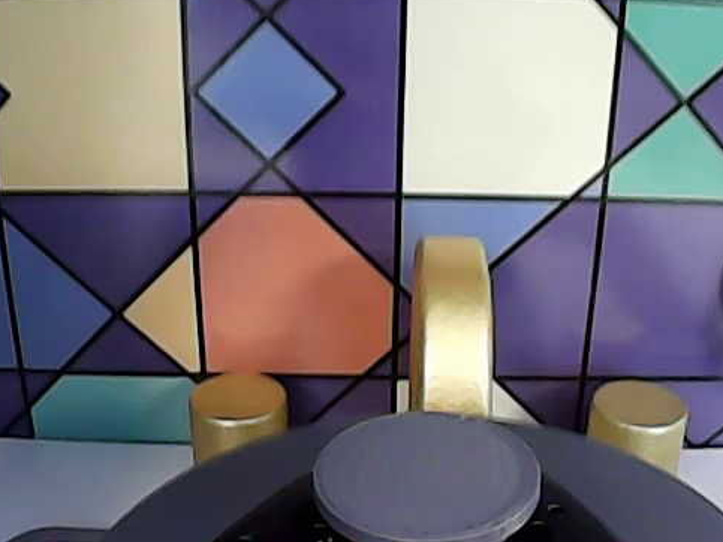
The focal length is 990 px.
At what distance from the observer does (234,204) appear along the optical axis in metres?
0.281

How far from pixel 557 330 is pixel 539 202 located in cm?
4.2

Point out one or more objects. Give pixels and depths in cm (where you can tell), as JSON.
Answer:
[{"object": "gold faucet", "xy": [451, 327], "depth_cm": 21.8}, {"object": "lid", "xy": [428, 481]}]

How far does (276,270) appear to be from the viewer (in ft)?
0.944

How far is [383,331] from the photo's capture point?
0.294m

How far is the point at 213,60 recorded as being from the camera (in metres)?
0.265

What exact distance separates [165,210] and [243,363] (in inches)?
2.08

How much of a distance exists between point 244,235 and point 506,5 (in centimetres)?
9.7

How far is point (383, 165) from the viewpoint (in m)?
0.274

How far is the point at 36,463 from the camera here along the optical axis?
0.311 metres

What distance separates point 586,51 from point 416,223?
0.067 meters

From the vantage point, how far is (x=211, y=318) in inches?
11.65

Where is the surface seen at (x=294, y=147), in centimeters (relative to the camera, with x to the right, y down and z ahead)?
(-1.9, -3.4, 27.3)

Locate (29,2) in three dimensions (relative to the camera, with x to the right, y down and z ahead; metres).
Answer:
(-0.091, -0.073, 0.265)

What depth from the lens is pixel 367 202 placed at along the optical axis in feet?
0.913
